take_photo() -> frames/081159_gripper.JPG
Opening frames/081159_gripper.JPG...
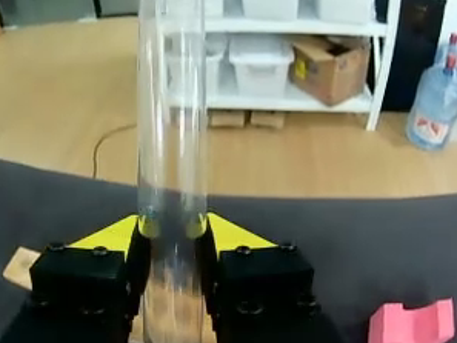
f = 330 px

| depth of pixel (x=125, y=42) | 2.60 meters. |
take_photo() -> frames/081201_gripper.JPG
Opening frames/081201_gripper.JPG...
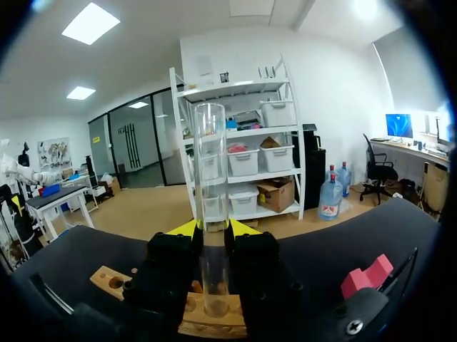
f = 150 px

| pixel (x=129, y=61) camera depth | 2.09 meters. |
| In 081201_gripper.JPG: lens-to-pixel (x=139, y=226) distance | 1.78 meters. |
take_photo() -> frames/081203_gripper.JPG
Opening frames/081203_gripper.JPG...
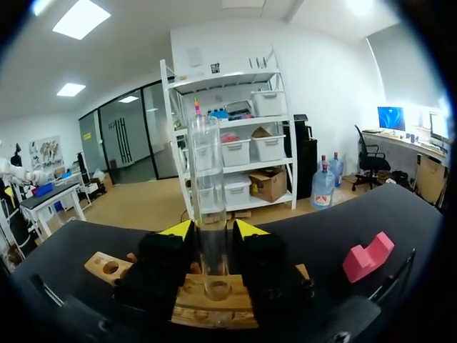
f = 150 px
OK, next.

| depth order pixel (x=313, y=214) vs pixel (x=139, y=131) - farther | Pixel (x=139, y=131). |
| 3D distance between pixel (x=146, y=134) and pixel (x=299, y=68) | 3.30 meters. |
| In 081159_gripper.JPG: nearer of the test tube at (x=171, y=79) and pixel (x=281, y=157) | The test tube at (x=171, y=79). |
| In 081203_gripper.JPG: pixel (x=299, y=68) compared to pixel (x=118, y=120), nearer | Pixel (x=299, y=68). |
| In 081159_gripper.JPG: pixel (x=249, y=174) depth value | 1.50 meters. |
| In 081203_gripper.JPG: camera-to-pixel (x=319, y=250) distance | 0.18 meters. |
